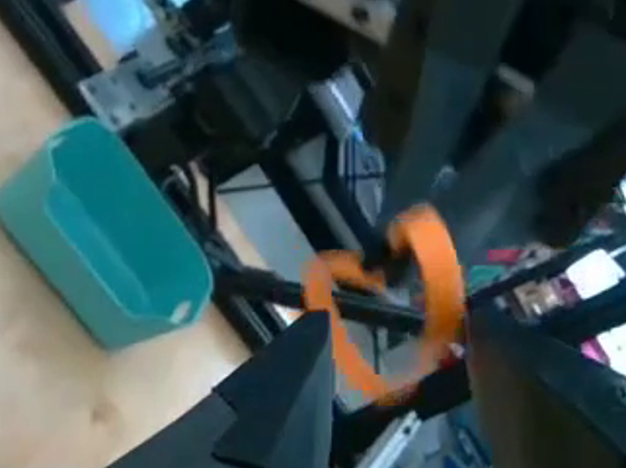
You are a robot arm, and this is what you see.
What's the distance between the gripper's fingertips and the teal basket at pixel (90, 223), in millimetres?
roughly 423 millimetres
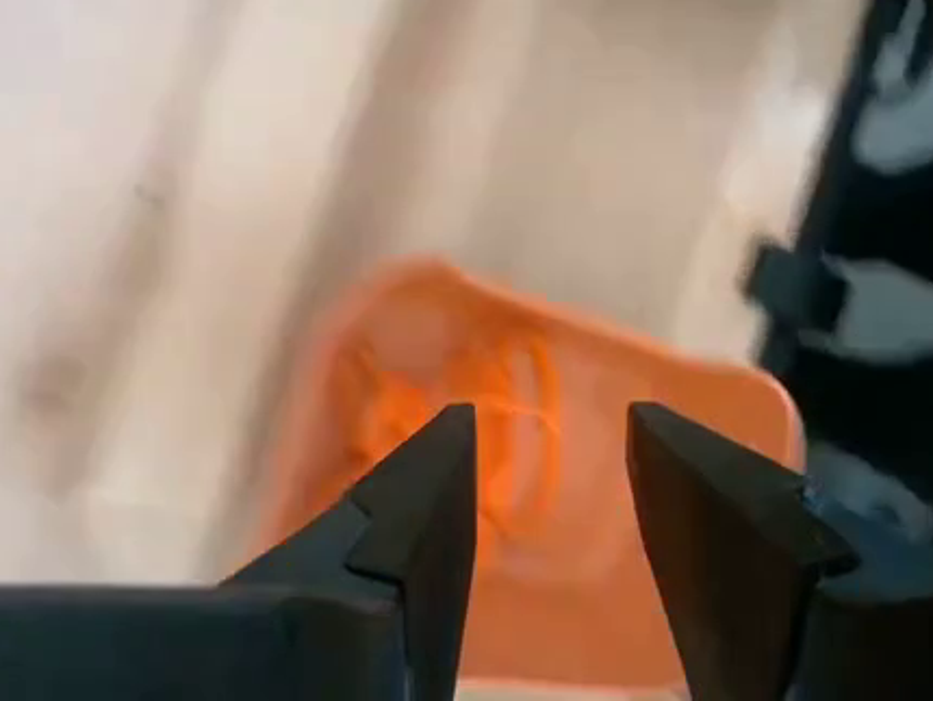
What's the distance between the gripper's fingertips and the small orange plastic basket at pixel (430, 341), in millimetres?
roughly 124 millimetres
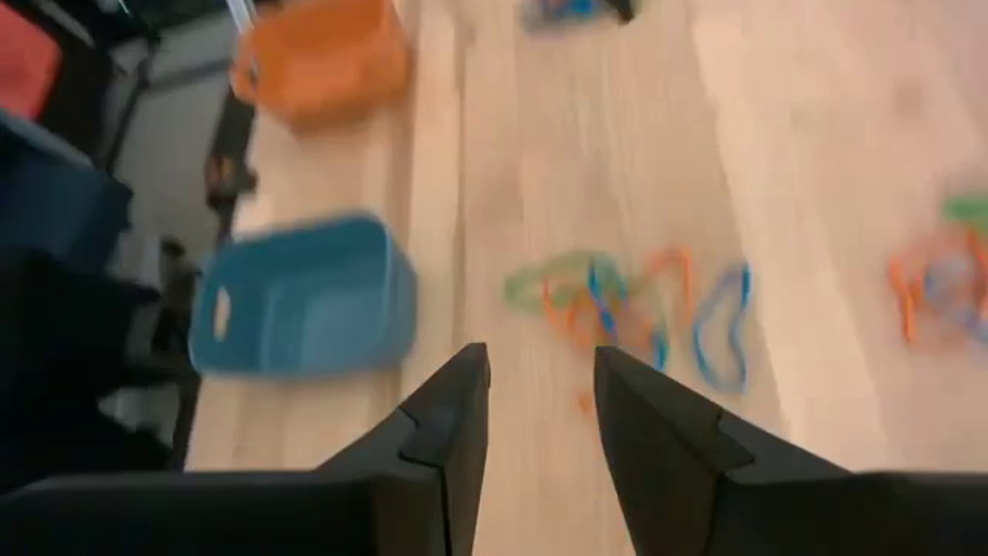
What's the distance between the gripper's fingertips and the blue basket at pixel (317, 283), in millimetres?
roughly 332 millimetres
